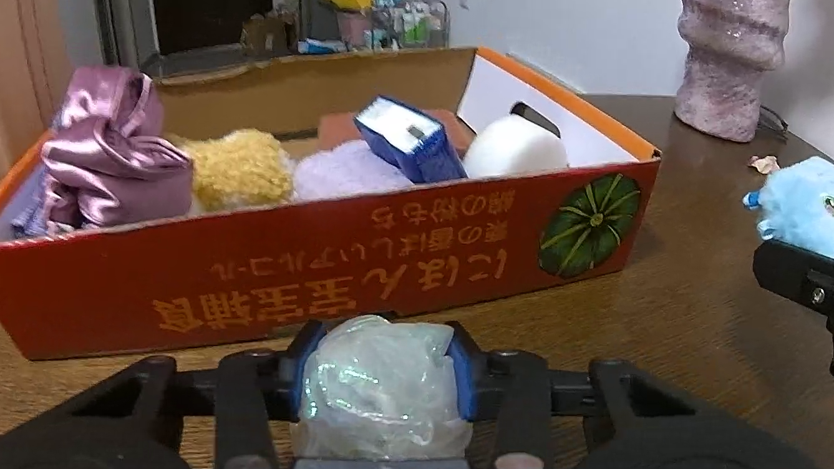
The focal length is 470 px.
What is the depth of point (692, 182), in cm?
32.5
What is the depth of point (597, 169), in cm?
18.7
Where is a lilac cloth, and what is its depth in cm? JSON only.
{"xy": [350, 169], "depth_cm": 23.1}
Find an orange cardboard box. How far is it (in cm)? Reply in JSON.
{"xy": [236, 277], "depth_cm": 17.2}
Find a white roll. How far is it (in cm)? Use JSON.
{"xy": [510, 147], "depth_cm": 24.0}
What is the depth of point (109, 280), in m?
0.158
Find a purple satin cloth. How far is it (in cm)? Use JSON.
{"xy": [111, 169], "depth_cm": 15.9}
